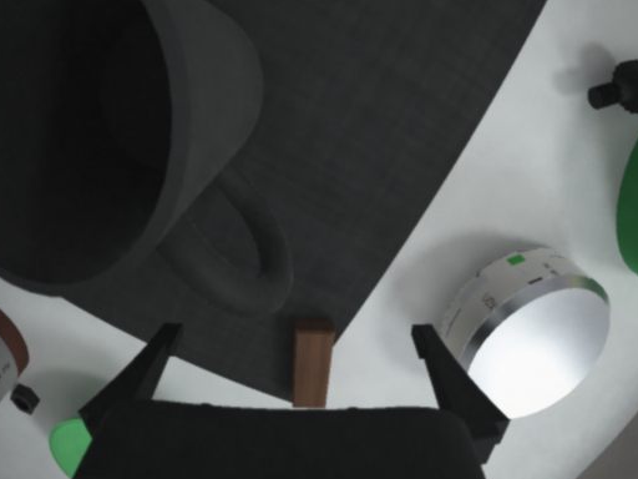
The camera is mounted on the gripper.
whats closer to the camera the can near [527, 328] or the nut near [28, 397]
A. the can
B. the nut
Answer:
A
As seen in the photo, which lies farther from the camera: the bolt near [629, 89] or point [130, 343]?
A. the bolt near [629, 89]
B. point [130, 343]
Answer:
B
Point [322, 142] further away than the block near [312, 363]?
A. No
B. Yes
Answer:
A
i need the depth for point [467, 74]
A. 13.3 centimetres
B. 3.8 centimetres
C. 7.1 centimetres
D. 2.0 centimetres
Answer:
A
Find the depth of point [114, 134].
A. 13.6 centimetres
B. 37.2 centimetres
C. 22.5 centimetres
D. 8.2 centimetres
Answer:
A
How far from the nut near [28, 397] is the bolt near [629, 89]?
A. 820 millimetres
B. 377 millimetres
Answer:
B
